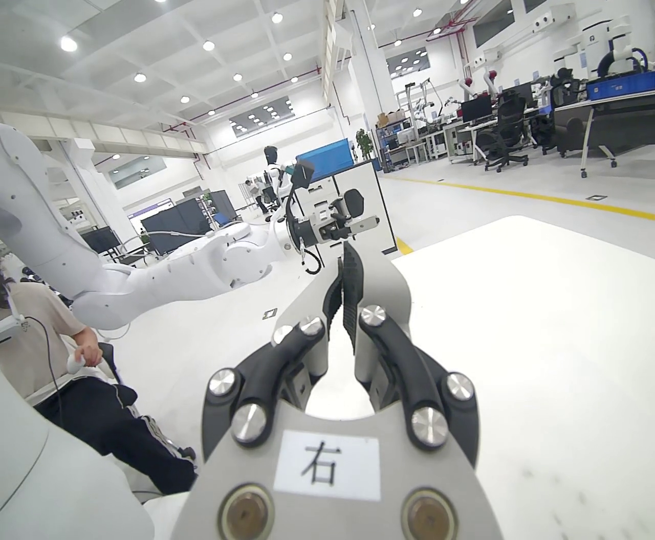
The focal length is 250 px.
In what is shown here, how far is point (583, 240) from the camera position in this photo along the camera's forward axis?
0.40m

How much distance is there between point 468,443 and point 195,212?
436.7 cm

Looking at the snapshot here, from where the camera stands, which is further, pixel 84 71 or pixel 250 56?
pixel 250 56

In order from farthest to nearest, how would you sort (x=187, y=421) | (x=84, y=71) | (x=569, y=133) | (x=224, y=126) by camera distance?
1. (x=224, y=126)
2. (x=84, y=71)
3. (x=569, y=133)
4. (x=187, y=421)

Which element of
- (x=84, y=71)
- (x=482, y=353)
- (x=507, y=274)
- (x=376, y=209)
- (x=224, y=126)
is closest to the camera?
(x=482, y=353)

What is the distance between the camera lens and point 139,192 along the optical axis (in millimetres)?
5730

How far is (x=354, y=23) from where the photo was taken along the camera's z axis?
428.2 centimetres

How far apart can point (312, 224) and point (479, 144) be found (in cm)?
497.1

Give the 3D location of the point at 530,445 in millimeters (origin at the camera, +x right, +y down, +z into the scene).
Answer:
(188, 164, 201)

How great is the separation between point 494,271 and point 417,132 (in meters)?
6.27

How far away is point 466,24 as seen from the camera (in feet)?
17.35

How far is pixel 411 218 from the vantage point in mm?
3193

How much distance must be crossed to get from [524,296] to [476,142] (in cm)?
492.3

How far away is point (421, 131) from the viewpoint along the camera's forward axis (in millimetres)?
5618

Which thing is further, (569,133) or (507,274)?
(569,133)

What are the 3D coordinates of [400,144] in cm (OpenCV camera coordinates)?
(186.8, -284.4, 576.5)

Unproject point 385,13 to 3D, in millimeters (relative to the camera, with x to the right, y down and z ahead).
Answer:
(1242, -4953, 4455)

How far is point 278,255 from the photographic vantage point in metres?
0.44

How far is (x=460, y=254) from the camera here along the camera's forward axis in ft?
1.77

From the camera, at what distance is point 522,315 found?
328mm

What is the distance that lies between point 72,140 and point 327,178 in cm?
491.4

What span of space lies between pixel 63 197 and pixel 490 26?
9958 millimetres

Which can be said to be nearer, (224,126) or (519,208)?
(519,208)
